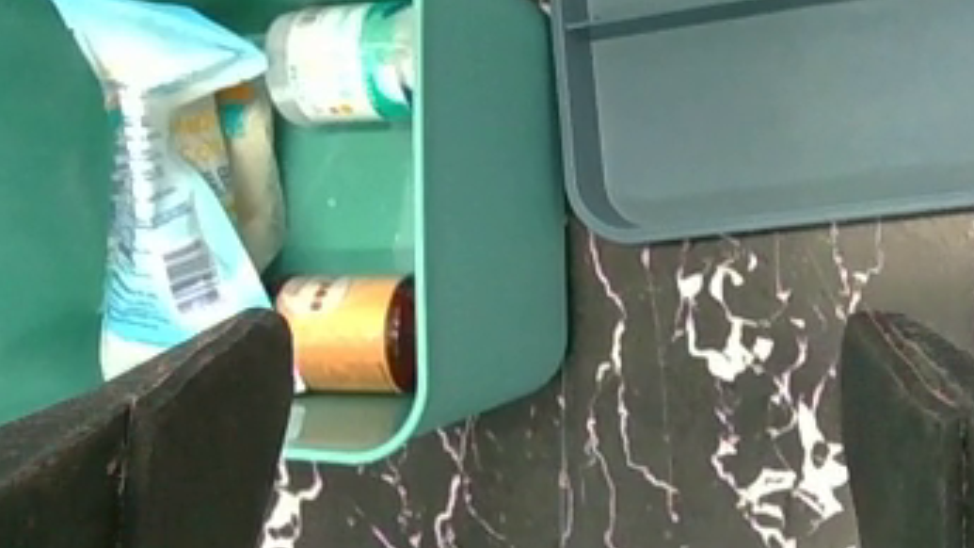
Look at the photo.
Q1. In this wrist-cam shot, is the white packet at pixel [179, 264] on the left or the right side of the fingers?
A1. Left, as far as I can tell.

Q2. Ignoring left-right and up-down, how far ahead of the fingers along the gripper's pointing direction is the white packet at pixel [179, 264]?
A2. Around 147 millimetres to go.

